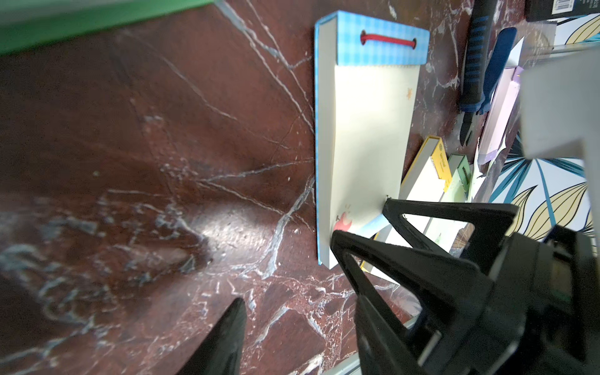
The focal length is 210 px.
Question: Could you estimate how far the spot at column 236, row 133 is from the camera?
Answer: 9.8 cm

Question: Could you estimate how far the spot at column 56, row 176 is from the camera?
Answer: 6.6 cm

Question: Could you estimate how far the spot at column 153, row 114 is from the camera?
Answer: 7.7 cm

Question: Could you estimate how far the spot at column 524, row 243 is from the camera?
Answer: 10.1 cm

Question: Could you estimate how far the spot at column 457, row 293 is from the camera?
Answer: 7.5 cm

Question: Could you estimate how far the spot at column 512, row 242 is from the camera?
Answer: 10.2 cm

